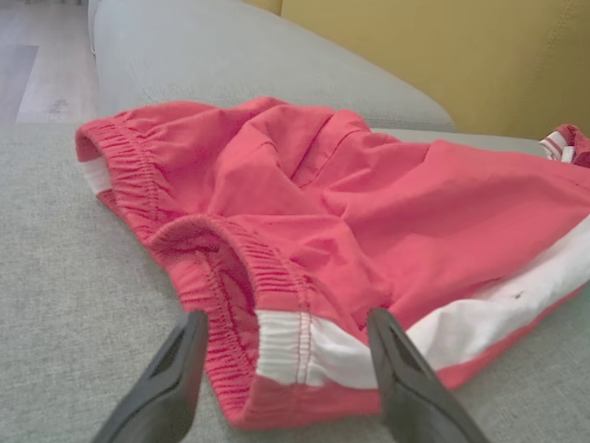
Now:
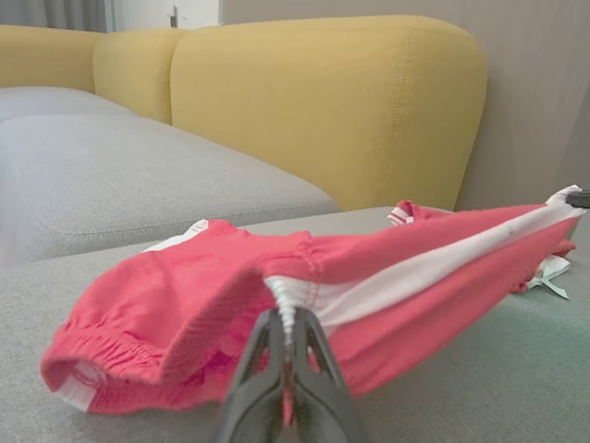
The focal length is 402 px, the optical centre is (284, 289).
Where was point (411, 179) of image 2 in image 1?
[555, 112]
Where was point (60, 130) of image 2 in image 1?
[167, 4]
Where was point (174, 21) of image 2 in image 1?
out of view
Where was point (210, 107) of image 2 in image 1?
[327, 0]
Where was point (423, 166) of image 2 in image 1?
[573, 99]
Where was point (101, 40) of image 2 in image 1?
out of view
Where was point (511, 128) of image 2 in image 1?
out of view
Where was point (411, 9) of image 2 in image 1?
out of view
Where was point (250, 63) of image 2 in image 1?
out of view
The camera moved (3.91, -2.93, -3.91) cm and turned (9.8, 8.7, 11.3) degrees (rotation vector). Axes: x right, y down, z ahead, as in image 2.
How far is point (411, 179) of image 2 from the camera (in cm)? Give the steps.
Match in image 1: (555, 112)
Lens distortion: too large to triangulate
Depth: about 83.4 cm
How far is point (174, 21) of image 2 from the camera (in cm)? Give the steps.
Match in image 1: out of view, so can't triangulate
Depth: about 205.8 cm
